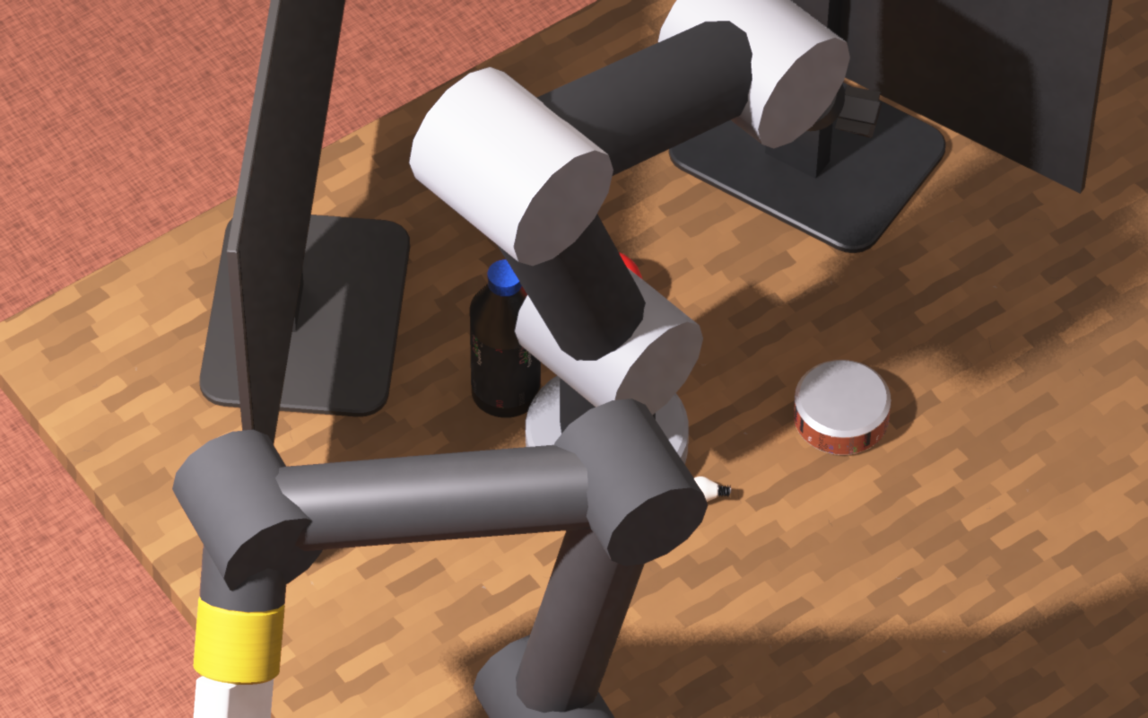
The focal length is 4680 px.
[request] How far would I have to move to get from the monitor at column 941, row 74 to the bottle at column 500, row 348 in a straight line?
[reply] 1.5 ft
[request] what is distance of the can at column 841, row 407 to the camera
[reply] 13.6 ft
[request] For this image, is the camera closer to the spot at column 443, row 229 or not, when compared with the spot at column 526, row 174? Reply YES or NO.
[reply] NO
